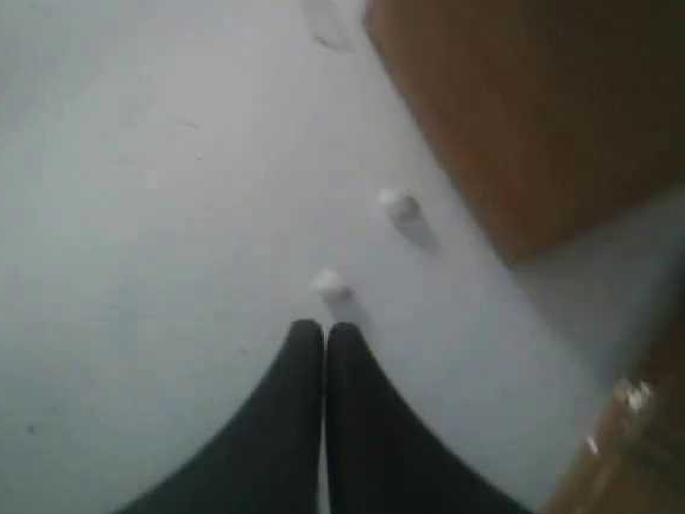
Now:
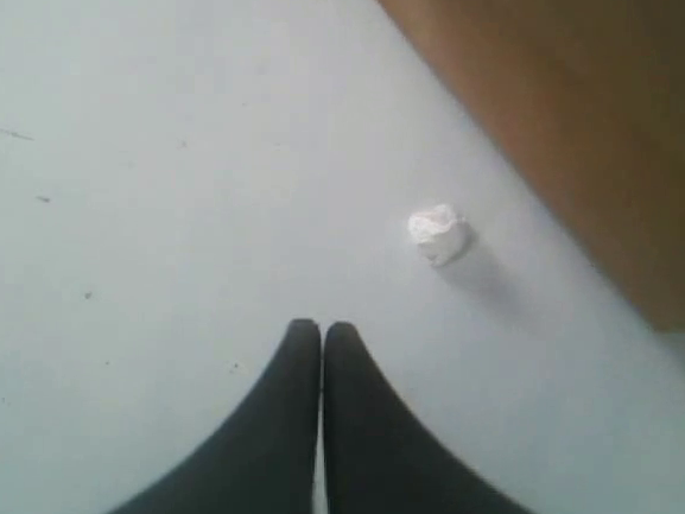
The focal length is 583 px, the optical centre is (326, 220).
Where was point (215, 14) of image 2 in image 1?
[294, 78]
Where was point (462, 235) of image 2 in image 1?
[409, 205]
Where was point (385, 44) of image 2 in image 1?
[383, 101]
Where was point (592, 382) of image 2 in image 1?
[475, 298]
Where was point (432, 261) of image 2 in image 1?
[391, 219]
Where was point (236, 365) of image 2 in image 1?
[276, 257]
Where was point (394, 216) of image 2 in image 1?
[374, 192]
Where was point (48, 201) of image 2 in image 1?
[196, 162]
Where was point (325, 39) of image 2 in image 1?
[350, 96]
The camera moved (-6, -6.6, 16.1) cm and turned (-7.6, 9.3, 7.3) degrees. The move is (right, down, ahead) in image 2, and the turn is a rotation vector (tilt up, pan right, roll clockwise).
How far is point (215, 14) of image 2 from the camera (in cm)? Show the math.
Match in image 1: (294, 78)
Lens distortion: small
Without the rotation = (294, 78) rotated by (7.6, -9.3, -7.3) degrees = (170, 0)
Shift in x = 170 - 215 = -45 px
Pixels from centre = 170 - 326 = -156 px
Depth = (focal length × move right - pixels from centre × move ahead) / shift = (583 × (-6) - (-156) × 16.1) / (-45) = (-3498 - (-2511.6)) / (-45) = -986.4 / (-45) = 21.9 cm
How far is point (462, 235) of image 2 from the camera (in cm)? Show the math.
Match in image 1: (409, 205)
Lens distortion: small
Without the rotation = (409, 205) rotated by (7.6, -9.3, -7.3) degrees = (307, 123)
Shift in x = 307 - 462 = -155 px
Pixels from centre = 307 - 326 = -19 px
Depth = (focal length × move right - pixels from centre × move ahead) / shift = (583 × (-6) - (-19) × 16.1) / (-155) = (-3498 - (-305.9)) / (-155) = -3192.1 / (-155) = 20.6 cm
